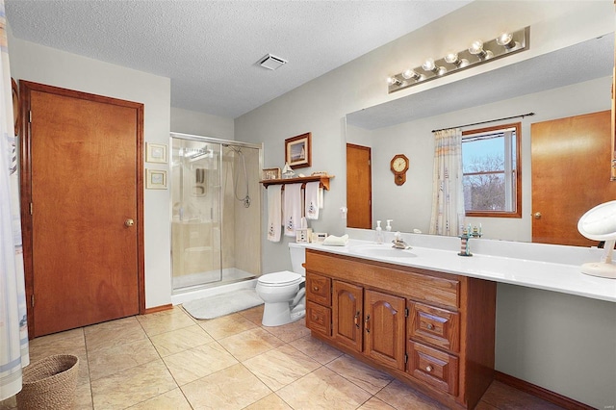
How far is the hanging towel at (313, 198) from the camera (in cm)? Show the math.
Endpoints: (312, 182), (312, 220)
Physical size ≈ 39.3 cm
Size in pixels = 220 - 182 = 38 px
Focal length ≈ 280 px
Distance from the camera = focal length * physical size / size in pixels = 280 * 39.3 / 38 = 289.6 cm
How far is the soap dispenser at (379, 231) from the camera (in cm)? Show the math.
Endpoints: (379, 220), (379, 244)
Physical size ≈ 19.9 cm
Size in pixels = 244 - 220 = 24 px
Distance from the camera = focal length * physical size / size in pixels = 280 * 19.9 / 24 = 232.2 cm
